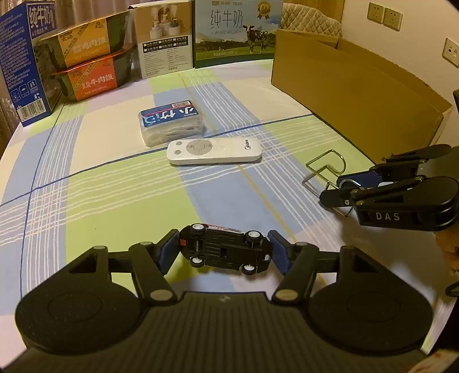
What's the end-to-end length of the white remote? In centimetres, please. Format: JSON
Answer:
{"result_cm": 11.6}
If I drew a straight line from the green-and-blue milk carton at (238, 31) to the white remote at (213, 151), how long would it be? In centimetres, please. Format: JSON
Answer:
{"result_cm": 40.1}
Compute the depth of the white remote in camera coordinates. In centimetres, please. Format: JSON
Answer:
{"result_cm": 25.1}
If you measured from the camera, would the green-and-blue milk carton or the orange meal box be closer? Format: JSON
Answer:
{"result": "orange meal box"}
